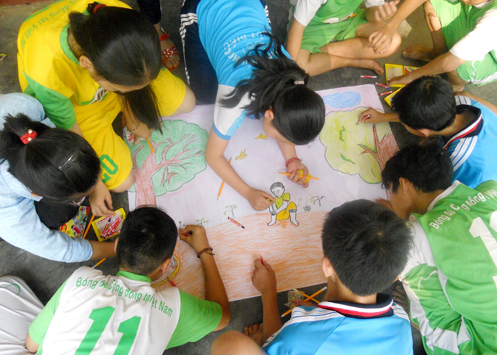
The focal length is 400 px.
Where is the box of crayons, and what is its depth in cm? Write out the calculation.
Location: (396, 72)
Edges: (384, 75), (417, 67)
Size in pixels = √((417 − 384)² + (75 − 67)²) = 34 px
Actual size ≈ 13.3 cm
Depth = focal length × actual size ÷ size in pixels = 400 × 13.3 ÷ 34 = 156.5 cm
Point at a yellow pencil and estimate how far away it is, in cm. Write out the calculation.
Location: (306, 299)
Edges: (281, 316), (326, 287)
Size in pixels = √((326 − 281)² + (316 − 287)²) = 54 px
Actual size ≈ 16.2 cm
Depth = focal length × actual size ÷ size in pixels = 400 × 16.2 ÷ 54 = 120.0 cm
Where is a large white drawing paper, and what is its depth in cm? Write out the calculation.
Location: (260, 170)
Edges: (131, 208), (393, 152)
Size in pixels = √((393 − 131)² + (208 − 152)²) = 268 px
Actual size ≈ 86.5 cm
Depth = focal length × actual size ÷ size in pixels = 400 × 86.5 ÷ 268 = 129.1 cm
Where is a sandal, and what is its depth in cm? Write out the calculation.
Location: (169, 52)
Edges: (164, 31), (173, 71)
Size in pixels = √((173 − 164)² + (71 − 31)²) = 41 px
Actual size ≈ 15.1 cm
Depth = focal length × actual size ÷ size in pixels = 400 × 15.1 ÷ 41 = 147.3 cm
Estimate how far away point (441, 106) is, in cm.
117.8
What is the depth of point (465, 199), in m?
1.050
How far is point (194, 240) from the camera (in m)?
1.191
